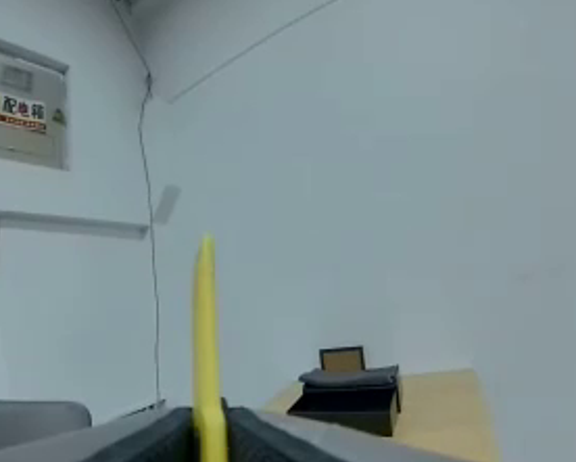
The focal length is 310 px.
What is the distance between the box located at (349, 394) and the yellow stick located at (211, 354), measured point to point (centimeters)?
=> 73.5
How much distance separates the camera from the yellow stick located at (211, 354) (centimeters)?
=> 10.5
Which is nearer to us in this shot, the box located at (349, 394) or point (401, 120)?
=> box located at (349, 394)
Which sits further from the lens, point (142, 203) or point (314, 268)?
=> point (142, 203)
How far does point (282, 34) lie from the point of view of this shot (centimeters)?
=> 125.6
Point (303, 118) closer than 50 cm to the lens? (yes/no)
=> No
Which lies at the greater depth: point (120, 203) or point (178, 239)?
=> point (178, 239)
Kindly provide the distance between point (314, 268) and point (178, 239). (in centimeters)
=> 66.0
